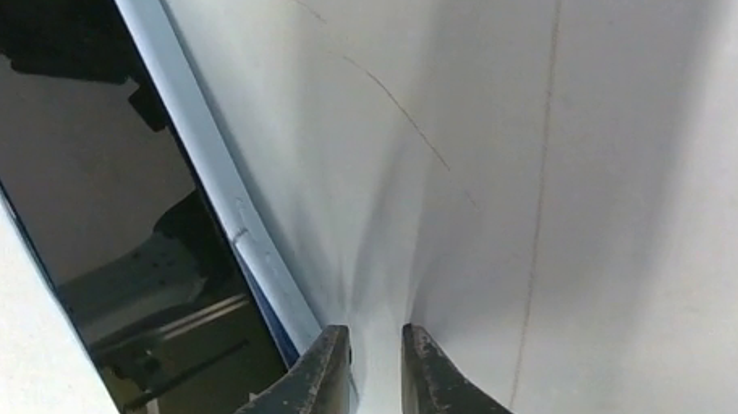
Input: Lateral offset direction of the blue case at column 250, row 251 relative to the TCP: left or right?
Output: Left.
Input: How far do the fingertips need to slide left or right to match up with the phone at column 83, row 118 in centimetres?
Output: 7 centimeters left.
